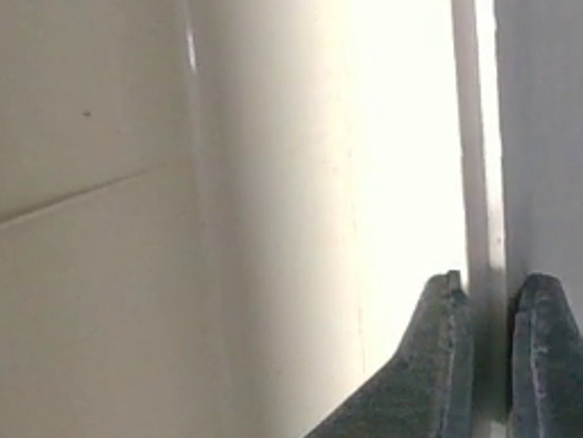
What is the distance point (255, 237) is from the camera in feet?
1.057

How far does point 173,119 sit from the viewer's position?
303 millimetres

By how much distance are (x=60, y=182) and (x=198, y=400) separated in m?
0.091

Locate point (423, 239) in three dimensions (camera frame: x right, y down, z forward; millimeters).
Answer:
(38, 6, 285)

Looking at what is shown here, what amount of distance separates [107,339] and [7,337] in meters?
0.031

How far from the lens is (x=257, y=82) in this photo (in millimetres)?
299

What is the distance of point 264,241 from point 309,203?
0.022 meters

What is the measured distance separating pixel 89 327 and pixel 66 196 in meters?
0.039

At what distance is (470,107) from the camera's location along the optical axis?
0.400 feet

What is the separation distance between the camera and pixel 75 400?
0.984 feet

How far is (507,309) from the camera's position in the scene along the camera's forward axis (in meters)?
0.127

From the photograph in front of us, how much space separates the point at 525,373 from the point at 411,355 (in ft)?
0.042

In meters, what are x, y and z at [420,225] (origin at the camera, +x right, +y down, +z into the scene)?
(0.038, 0.002, 0.283)

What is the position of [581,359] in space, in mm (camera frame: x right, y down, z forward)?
(31, 15, 102)

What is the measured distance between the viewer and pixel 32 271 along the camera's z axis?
11.08 inches

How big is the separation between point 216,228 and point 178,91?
0.149ft

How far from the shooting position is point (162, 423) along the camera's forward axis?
0.325 m

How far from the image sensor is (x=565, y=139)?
5.98 inches
